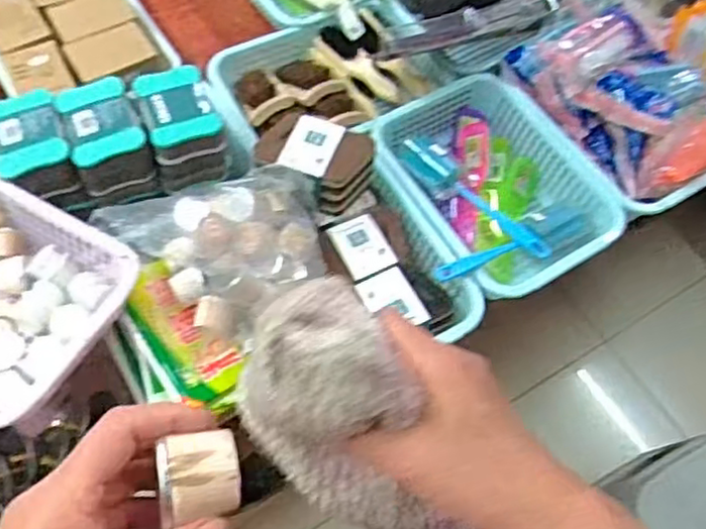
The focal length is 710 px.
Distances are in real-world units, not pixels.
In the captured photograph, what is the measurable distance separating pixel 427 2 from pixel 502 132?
0.829ft

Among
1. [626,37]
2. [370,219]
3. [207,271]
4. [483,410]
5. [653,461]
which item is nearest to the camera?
[483,410]

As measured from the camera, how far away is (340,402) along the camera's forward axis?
30.2cm

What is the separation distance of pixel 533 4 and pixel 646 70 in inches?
8.43

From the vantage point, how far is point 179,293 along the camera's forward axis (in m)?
0.779

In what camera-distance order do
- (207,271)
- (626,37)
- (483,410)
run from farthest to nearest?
(626,37), (207,271), (483,410)

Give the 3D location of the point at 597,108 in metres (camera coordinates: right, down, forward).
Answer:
(0.347, -0.221, 1.010)

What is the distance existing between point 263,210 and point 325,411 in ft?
1.816

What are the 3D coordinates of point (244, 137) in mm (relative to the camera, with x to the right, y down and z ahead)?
(-148, -173, 969)

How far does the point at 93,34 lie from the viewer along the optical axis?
1.000 m

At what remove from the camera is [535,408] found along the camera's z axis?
1891 mm

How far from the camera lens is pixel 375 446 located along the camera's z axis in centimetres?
32.9

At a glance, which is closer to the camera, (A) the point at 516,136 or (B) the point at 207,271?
(B) the point at 207,271

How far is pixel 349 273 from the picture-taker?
2.841ft

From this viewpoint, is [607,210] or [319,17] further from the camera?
[319,17]

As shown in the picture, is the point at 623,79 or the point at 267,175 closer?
the point at 267,175

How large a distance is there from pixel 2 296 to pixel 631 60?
876mm

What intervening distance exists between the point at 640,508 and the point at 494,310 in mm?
905

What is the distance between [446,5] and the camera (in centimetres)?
112.0

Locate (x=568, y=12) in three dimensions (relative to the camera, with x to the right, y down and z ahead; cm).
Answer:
(33.2, -38.9, 109.7)

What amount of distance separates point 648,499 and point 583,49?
738mm

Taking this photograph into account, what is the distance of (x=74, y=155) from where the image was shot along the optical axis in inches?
31.50

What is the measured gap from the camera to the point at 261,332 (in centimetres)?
31.5
